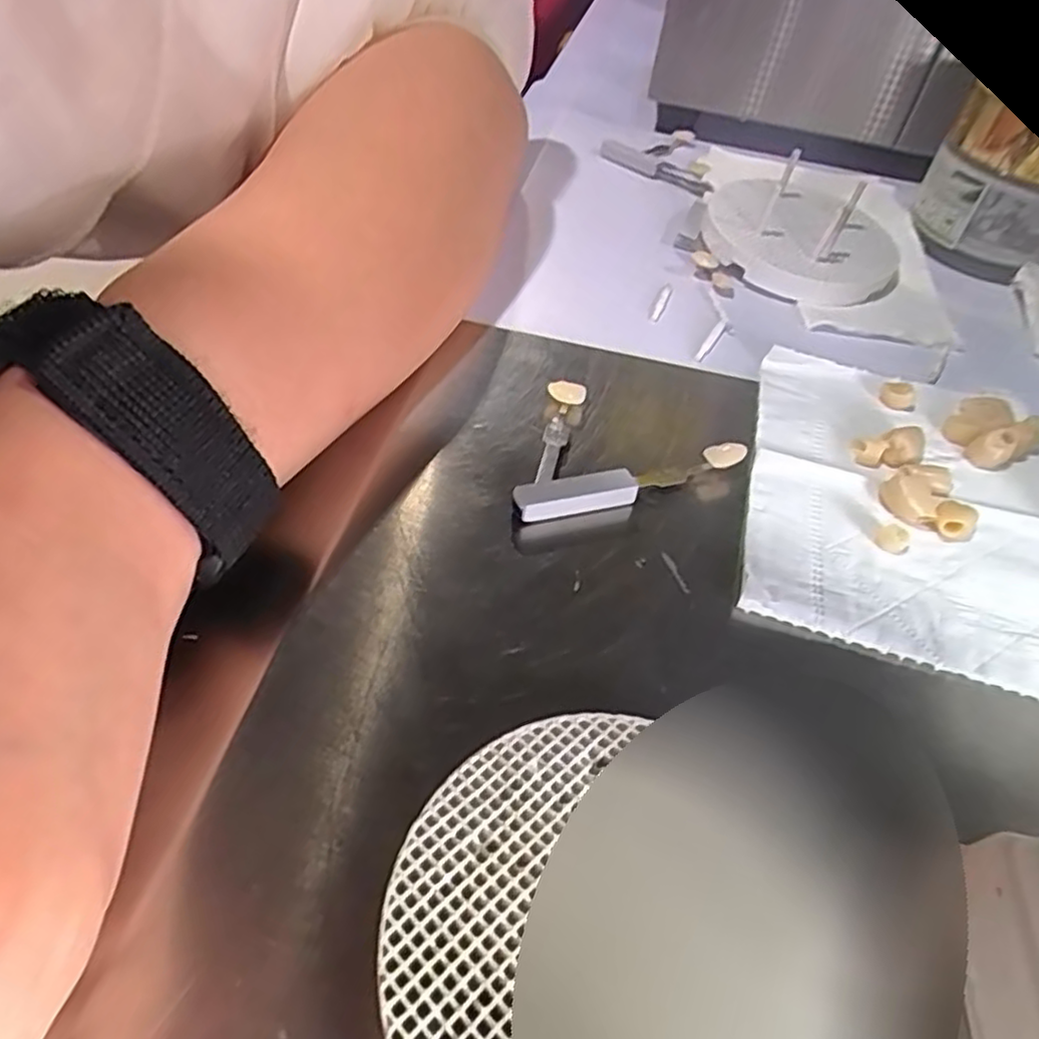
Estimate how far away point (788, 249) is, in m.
0.279
